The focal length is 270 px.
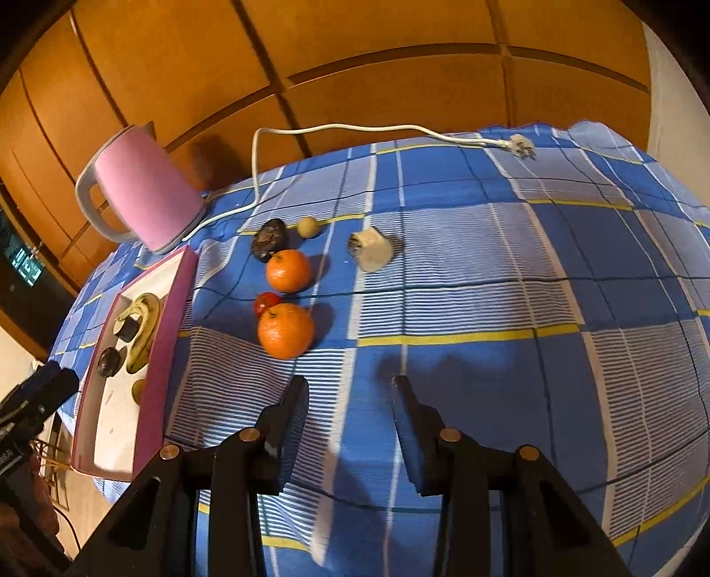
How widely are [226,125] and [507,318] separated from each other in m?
0.546

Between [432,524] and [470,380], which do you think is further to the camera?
[470,380]

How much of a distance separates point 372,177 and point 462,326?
239mm

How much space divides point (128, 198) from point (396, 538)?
529 mm

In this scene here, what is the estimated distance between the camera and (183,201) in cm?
37.5

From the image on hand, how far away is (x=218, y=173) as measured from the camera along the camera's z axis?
483mm

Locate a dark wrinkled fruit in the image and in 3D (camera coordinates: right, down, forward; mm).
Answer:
(270, 238), at (-79, -72, 259)

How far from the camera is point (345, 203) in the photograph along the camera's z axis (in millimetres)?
305

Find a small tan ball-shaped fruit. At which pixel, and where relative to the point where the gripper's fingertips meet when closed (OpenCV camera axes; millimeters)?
[309,227], offset (-43, -122, 143)

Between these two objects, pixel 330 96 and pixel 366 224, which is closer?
pixel 366 224

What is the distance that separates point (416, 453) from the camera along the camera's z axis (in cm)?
7.5

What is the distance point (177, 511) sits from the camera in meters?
0.042

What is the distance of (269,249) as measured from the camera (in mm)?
259

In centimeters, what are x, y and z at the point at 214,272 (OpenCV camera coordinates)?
(-15.2, -4.2, 27.9)

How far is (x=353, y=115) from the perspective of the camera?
0.375m

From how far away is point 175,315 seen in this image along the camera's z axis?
0.251 m

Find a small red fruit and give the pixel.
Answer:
[265, 302]

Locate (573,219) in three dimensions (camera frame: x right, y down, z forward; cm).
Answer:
(22.2, -9.0, 19.2)

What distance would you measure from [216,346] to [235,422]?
6.3 centimetres

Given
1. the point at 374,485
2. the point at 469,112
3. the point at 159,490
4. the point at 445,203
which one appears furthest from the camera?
the point at 469,112
